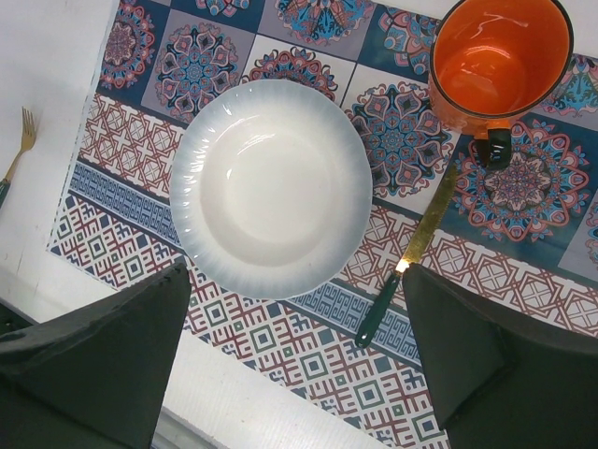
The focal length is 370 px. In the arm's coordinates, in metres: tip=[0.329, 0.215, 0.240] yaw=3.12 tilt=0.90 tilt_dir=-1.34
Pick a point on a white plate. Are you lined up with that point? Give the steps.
White plate: pixel (271, 182)
Going straight down, the gripper lands at: (359, 242)
Offset right in the picture: about -0.095 m
Offset up in the picture: about 0.058 m
Picture right, in the arm's axes = (cos(yaw), sin(yaw)) = (cos(3.12), sin(3.12)) = (-1.000, 0.022)
Picture up, in the arm's axes = (-sin(yaw), cos(yaw)) = (-0.022, -1.000)
Move = offset right * picture right + offset up * picture up = -0.095 * (-1.000, 0.022) + 0.058 * (-0.022, -1.000) = (0.094, -0.060) m
New position = tip + move = (0.329, 0.215) + (0.094, -0.060) = (0.423, 0.155) m
Length of the move = sqrt(0.094^2 + (-0.060)^2) = 0.112 m
Lined up (within 0.02 m)? 0.112 >= 0.02, so no
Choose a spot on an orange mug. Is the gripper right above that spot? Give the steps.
Orange mug: pixel (501, 51)
Going straight down, the gripper lands at: (359, 242)
Offset right in the picture: about 0.116 m
Offset up in the picture: about 0.165 m
Picture right, in the arm's axes = (cos(yaw), sin(yaw)) = (cos(3.12), sin(3.12)) = (-1.000, 0.022)
Picture up, in the arm's axes = (-sin(yaw), cos(yaw)) = (-0.022, -1.000)
Move = offset right * picture right + offset up * picture up = 0.116 * (-1.000, 0.022) + 0.165 * (-0.022, -1.000) = (-0.120, -0.162) m
New position = tip + move = (0.329, 0.215) + (-0.120, -0.162) = (0.209, 0.053) m
Length of the move = sqrt((-0.120)^2 + (-0.162)^2) = 0.202 m
Lined up (within 0.02 m)? 0.202 >= 0.02, so no
